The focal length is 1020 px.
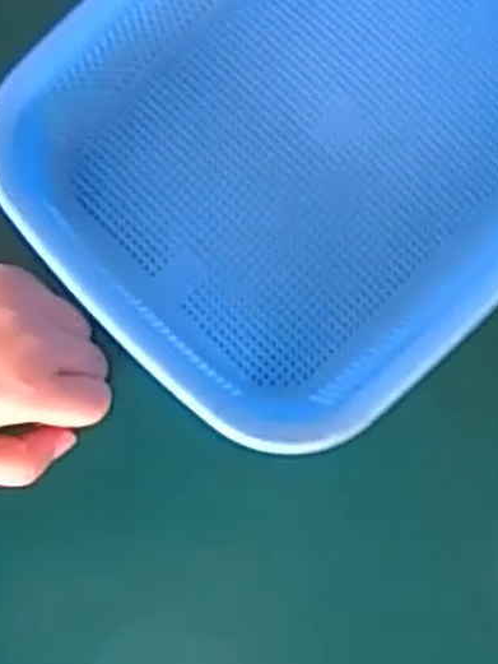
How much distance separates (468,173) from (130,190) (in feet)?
0.541

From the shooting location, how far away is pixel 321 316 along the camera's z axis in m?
0.489

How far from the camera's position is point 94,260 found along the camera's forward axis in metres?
0.460

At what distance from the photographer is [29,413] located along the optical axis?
1.427 ft

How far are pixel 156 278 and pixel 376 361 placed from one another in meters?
0.111

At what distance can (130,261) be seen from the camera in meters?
0.474

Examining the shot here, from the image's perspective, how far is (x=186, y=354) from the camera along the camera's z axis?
0.471 meters

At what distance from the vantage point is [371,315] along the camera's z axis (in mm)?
490

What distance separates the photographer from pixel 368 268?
49.4 cm

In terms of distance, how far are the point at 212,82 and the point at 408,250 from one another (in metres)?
0.125

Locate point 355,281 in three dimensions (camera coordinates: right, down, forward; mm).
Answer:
(52, -25, 495)

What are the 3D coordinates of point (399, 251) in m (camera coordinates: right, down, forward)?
(0.073, -0.039, 0.494)

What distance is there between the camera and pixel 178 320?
0.477 m

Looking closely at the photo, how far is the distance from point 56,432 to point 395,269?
0.177 metres

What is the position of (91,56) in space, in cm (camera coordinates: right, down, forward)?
(-7.0, -12.2, 44.3)

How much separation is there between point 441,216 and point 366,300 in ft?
0.183

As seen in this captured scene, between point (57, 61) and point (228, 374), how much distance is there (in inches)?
6.32

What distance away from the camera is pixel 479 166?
19.40 inches
